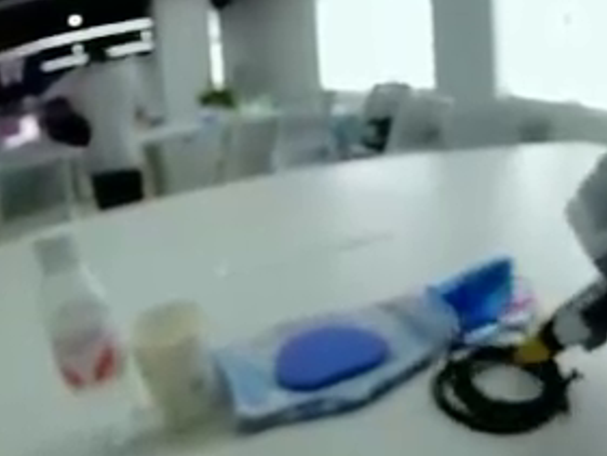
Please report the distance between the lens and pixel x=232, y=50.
671.0 centimetres
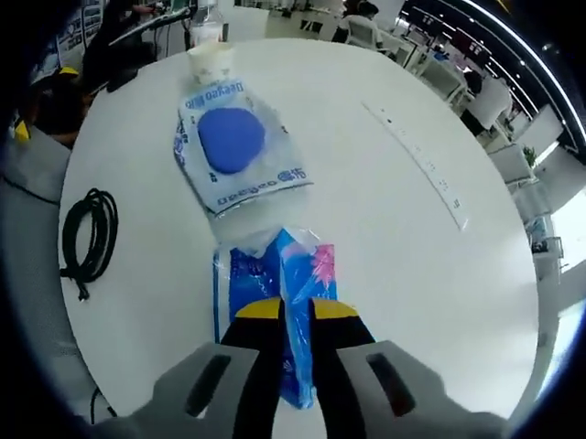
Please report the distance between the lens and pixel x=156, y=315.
12.4 centimetres
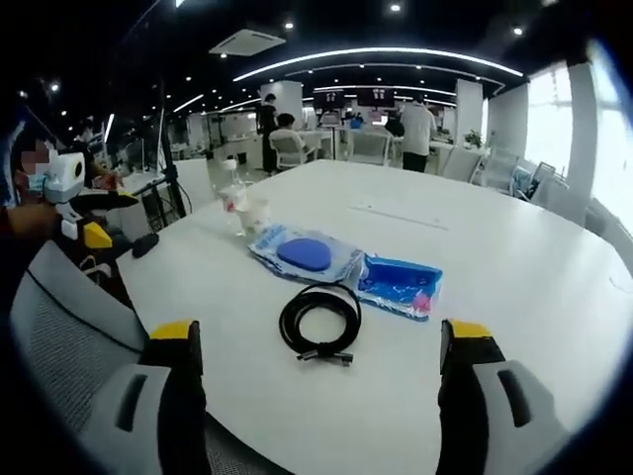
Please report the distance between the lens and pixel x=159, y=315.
26.0 centimetres
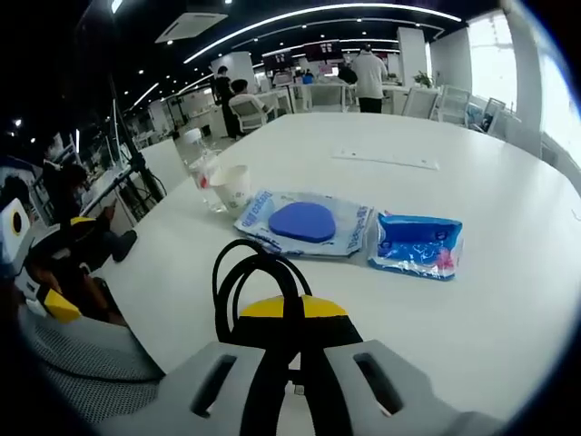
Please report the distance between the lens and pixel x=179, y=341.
18.1 centimetres
